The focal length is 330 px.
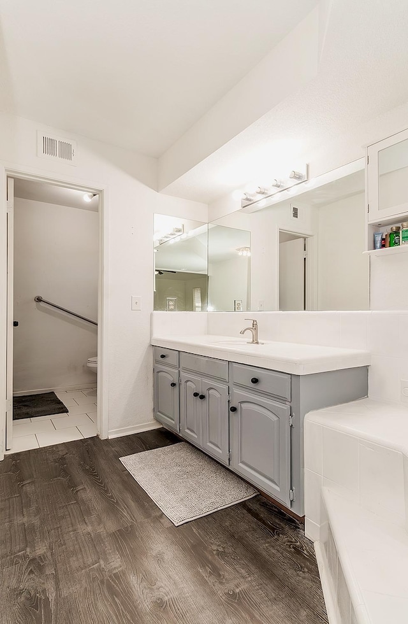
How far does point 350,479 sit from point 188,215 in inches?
102

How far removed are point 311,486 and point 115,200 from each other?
2.49m

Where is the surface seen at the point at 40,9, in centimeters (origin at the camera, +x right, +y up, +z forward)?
(-78, 144, 159)

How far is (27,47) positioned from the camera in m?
1.81

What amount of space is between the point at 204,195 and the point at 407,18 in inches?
78.6

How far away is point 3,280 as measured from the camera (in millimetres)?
2365

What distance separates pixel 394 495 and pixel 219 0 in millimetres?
2207

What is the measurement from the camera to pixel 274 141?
6.93ft

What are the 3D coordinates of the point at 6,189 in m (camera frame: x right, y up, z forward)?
(-1.41, 0.87, 2.38)

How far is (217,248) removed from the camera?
322 centimetres

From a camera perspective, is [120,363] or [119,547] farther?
[120,363]

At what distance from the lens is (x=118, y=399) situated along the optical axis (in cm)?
283

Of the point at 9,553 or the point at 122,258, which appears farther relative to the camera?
the point at 122,258

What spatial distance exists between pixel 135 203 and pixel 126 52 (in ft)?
3.90

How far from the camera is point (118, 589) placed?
1.26 metres

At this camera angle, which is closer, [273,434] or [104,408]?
[273,434]

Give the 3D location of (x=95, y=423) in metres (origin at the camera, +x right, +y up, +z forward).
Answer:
(-1.02, -1.04, 3.13)

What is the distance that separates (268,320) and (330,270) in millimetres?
623

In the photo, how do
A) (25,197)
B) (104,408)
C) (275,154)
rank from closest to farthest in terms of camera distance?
(275,154)
(104,408)
(25,197)

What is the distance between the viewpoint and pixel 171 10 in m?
1.58

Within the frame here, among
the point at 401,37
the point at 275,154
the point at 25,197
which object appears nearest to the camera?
the point at 401,37

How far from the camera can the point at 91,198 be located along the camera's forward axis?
404cm

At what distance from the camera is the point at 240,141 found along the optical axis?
2.12m
